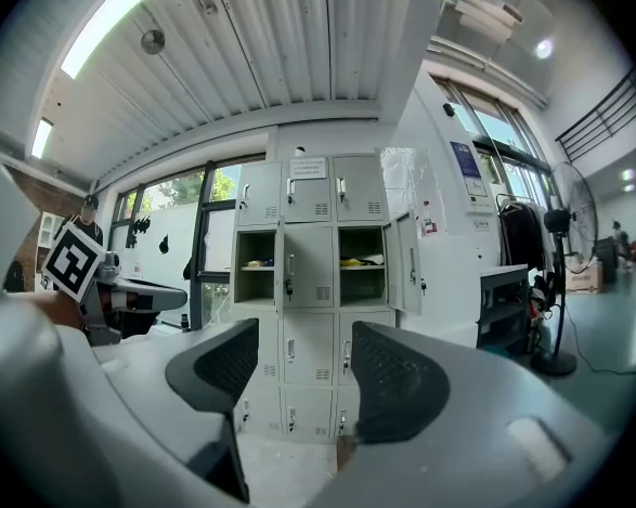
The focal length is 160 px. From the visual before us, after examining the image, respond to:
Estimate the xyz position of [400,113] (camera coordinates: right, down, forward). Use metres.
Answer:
(0.851, -1.385, 1.221)

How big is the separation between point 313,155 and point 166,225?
2.234m

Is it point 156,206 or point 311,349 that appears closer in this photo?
point 311,349

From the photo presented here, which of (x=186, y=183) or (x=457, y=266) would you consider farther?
(x=186, y=183)

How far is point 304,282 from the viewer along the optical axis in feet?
2.721

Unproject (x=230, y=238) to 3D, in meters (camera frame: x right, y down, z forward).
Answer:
(-0.956, -0.158, 1.638)

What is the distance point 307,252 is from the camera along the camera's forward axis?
0.845 meters

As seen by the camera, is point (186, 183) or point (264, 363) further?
point (186, 183)

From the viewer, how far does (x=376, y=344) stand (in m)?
0.073

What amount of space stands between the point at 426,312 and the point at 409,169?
2.901 ft

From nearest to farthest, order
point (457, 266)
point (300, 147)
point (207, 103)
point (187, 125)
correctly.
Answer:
1. point (457, 266)
2. point (300, 147)
3. point (207, 103)
4. point (187, 125)

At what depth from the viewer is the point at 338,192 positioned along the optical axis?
874 millimetres

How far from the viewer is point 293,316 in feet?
2.664

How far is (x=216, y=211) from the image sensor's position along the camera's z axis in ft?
5.537

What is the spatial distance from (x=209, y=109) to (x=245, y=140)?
1.949 ft

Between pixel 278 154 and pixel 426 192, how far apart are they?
1.320m

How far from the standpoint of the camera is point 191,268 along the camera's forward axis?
154.0 cm

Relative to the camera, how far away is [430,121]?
137.1 centimetres

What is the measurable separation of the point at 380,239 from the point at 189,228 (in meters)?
2.126

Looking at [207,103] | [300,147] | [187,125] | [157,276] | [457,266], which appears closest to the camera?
[457,266]

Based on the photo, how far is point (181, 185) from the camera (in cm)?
178.0

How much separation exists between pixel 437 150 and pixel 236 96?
2186 mm

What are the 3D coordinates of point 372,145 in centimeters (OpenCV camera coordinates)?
(54.0, -103.8, 136.4)
